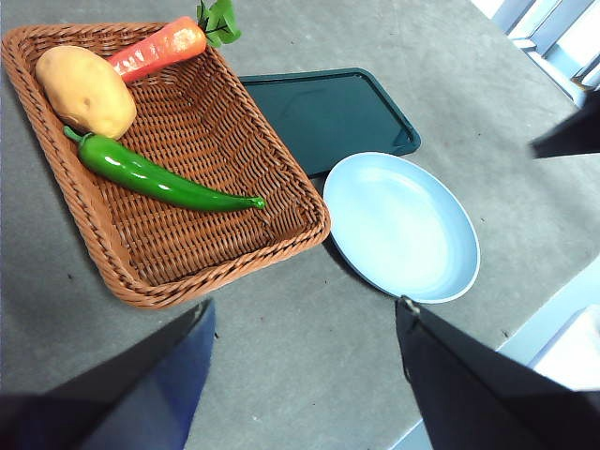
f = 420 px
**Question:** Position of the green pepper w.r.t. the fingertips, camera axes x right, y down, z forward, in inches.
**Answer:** (-4.8, -2.7, 9.3)

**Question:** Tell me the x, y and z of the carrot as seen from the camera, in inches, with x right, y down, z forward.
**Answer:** (-5.8, -6.6, 16.2)

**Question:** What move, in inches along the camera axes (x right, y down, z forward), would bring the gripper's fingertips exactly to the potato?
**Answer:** (-7.1, -5.4, 8.6)

